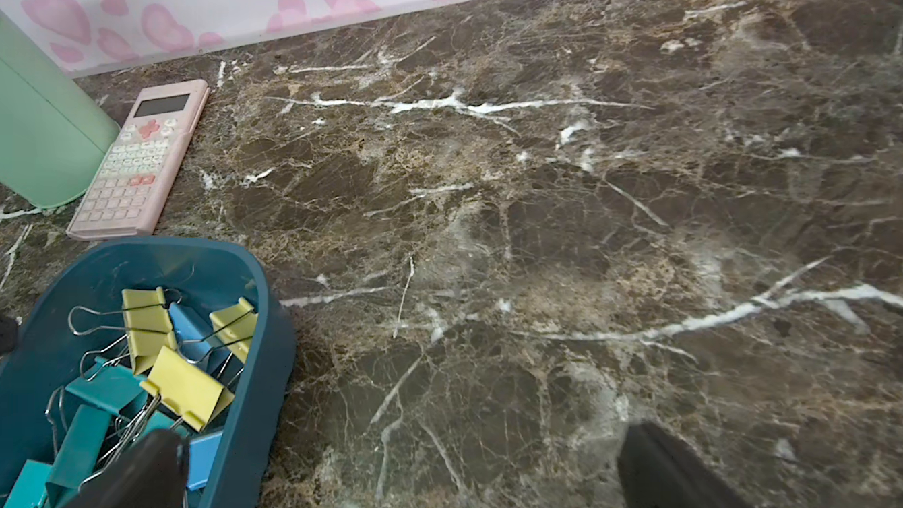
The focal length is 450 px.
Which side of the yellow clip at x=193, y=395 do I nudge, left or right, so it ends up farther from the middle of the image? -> right
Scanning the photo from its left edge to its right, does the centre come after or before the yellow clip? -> after
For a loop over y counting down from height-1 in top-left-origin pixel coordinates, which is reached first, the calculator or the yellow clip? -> the yellow clip
